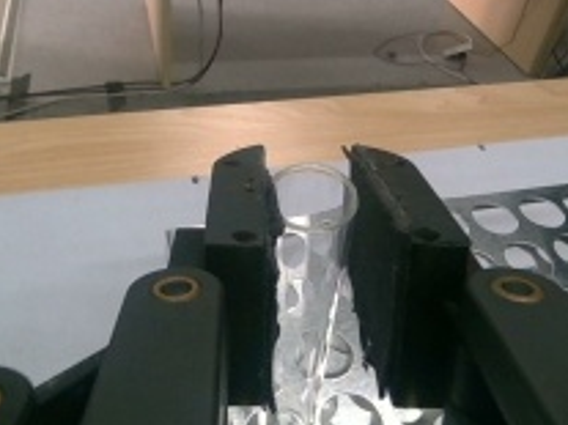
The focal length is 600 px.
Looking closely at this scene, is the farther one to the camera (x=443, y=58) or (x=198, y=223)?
(x=443, y=58)

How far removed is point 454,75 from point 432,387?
1.856m

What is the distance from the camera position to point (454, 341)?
0.271 ft

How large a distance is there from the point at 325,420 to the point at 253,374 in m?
0.101

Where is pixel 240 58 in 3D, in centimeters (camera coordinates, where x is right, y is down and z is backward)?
(-13.4, -46.2, -176.7)

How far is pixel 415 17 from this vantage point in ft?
6.936

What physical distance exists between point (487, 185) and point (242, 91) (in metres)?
1.308

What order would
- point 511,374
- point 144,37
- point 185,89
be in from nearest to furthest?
point 511,374 < point 185,89 < point 144,37

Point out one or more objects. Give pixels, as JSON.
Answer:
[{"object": "clear empty test tube", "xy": [305, 272]}]

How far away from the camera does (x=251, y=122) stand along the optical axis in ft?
1.452

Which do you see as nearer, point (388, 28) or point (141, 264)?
point (141, 264)

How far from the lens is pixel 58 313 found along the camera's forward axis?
0.279m

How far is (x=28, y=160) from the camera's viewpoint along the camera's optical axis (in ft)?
1.259

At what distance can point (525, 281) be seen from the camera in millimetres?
77

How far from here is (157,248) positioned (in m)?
0.316

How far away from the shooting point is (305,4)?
2.100 m

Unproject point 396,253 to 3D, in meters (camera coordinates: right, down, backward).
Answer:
(0.015, 0.006, -0.084)

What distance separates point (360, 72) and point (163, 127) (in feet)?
4.687
